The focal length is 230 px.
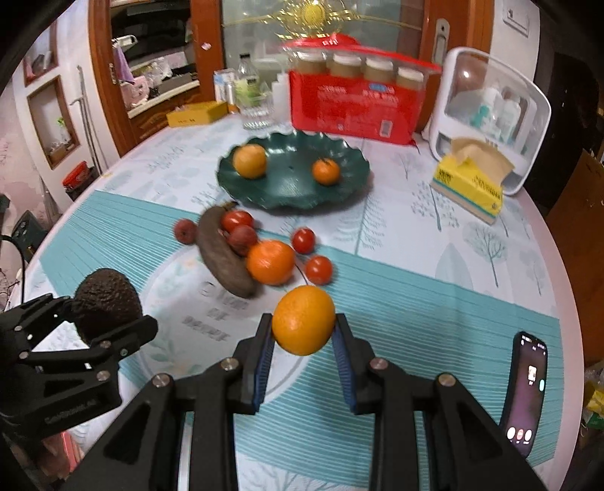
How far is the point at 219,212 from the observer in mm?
263

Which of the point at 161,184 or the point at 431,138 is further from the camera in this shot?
the point at 431,138

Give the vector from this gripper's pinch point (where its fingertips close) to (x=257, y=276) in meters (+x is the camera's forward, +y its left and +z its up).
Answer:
(0.085, 0.044, 0.021)

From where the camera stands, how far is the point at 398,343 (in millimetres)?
194

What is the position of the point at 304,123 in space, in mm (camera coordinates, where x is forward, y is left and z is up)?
(454, -4, 306)

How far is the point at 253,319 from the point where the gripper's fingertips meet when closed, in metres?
0.10

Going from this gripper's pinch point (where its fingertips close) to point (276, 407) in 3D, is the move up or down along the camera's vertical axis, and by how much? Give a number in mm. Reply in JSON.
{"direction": "down", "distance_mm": 84}

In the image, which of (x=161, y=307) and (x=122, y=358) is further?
(x=161, y=307)

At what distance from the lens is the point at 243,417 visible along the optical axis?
0.505 ft

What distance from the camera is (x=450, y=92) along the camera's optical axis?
28.9 cm

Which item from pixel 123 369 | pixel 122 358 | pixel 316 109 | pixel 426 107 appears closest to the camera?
pixel 122 358

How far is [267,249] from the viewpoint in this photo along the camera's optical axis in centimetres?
21.6

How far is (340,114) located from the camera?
0.41 meters

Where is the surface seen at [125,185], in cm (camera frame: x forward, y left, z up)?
(36.4, 37.8, 15.8)

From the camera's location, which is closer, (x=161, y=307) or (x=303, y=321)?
(x=303, y=321)

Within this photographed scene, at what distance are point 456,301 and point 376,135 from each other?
0.39 meters

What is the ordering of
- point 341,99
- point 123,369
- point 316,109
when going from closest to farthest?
point 123,369 → point 341,99 → point 316,109

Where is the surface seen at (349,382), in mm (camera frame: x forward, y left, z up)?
(75, -17, -45)

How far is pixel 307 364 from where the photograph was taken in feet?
0.61

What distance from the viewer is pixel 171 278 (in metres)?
0.23

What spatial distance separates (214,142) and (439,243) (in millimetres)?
491

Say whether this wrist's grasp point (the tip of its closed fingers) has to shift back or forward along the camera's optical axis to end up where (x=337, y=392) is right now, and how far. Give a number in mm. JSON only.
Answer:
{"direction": "forward", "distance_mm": 40}

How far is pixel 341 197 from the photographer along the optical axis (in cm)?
28.5

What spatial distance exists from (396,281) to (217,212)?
0.22m

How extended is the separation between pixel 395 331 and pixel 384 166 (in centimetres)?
30.5

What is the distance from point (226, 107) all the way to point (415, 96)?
1.746 ft

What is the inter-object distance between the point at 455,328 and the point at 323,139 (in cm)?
38.1
